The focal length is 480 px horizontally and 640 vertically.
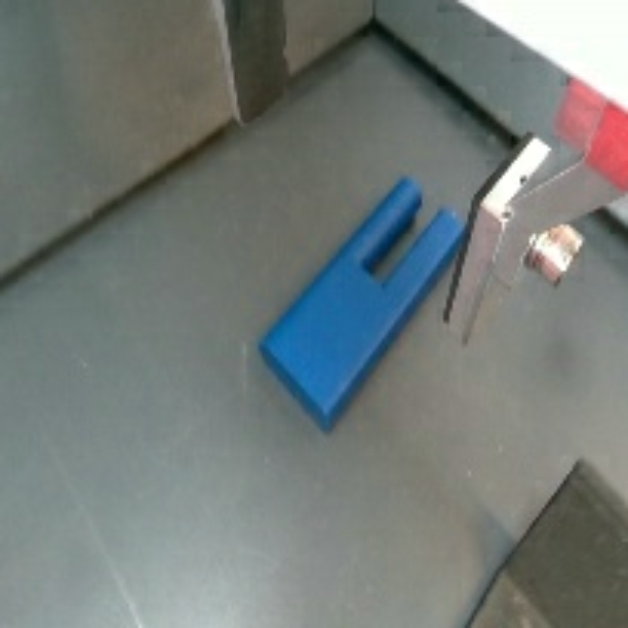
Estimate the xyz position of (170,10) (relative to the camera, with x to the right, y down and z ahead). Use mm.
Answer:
(-72, -115, 238)

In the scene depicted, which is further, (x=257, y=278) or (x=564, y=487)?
(x=257, y=278)

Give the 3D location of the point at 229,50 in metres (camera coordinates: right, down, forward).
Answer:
(-0.026, -0.060, 0.144)

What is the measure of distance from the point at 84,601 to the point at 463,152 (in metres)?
0.238

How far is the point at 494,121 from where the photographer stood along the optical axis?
0.270 m

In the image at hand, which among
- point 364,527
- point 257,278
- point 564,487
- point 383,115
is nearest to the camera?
point 564,487

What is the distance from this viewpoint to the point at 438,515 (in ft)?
0.609

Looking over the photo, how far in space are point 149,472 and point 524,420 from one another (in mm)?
154

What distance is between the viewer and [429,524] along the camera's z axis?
0.184m

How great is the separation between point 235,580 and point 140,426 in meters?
0.060

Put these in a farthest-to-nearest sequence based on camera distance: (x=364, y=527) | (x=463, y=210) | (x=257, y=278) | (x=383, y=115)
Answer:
(x=383, y=115)
(x=463, y=210)
(x=257, y=278)
(x=364, y=527)

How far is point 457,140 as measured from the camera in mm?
271

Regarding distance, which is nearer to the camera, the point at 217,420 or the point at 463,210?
the point at 217,420

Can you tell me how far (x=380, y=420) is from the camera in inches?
7.90

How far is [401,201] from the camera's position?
231 millimetres

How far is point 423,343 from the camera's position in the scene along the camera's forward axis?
8.51 inches

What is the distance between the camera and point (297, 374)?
0.628ft

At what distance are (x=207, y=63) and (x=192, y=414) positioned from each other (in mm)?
140

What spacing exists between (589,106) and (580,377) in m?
0.161

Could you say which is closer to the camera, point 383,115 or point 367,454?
point 367,454

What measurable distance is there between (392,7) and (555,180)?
0.808ft

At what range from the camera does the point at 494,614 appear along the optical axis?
16.6 cm

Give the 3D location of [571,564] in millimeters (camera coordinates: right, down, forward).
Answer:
(86, 63, 159)
